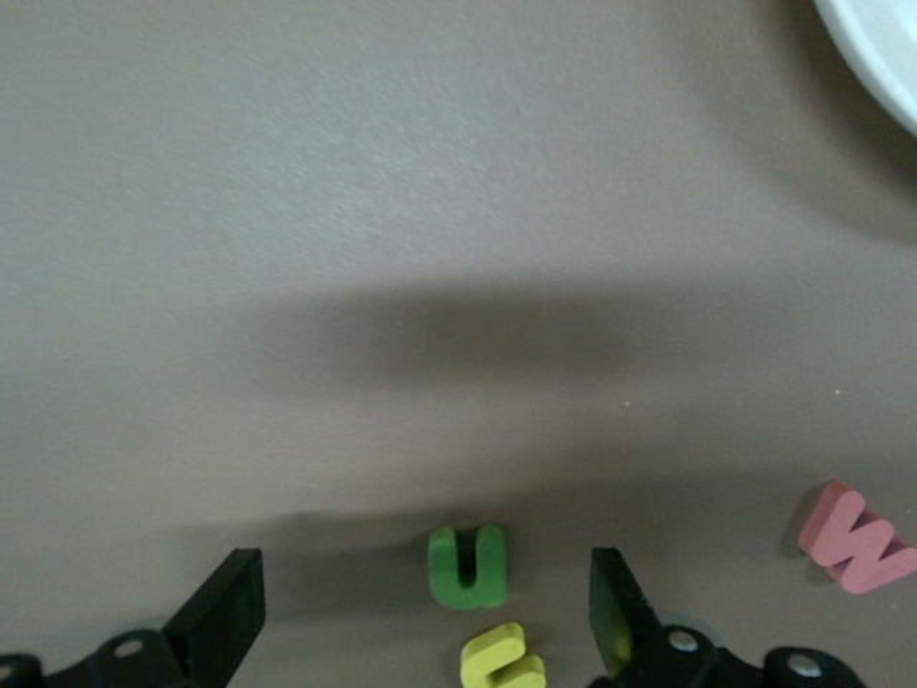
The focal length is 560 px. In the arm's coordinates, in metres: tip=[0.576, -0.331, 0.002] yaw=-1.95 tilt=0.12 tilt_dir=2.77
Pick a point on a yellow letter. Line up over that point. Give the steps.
Yellow letter: pixel (503, 658)
Spot straight below the gripper: (428, 553)
Offset right in the image ≈ 0.022 m
Offset up in the image ≈ -0.037 m
Image right, in the arm's axes = (cos(yaw), sin(yaw)) = (cos(-1.95), sin(-1.95)) = (-0.370, -0.929)
Image up, in the arm's axes = (-sin(yaw), cos(yaw)) = (0.929, -0.370)
Move = offset right · image right + offset up · image up = 0.022 · (-0.370, -0.929) + (-0.037) · (0.929, -0.370) = (-0.043, -0.007) m
Goal = tip + move = (0.576, -0.331) + (-0.043, -0.007) = (0.533, -0.338) m
Length of the move = √((-0.043)² + (-0.007)²) = 0.044 m
Lined up already (within 0.02 m)? 0.044 ≥ 0.02, so no
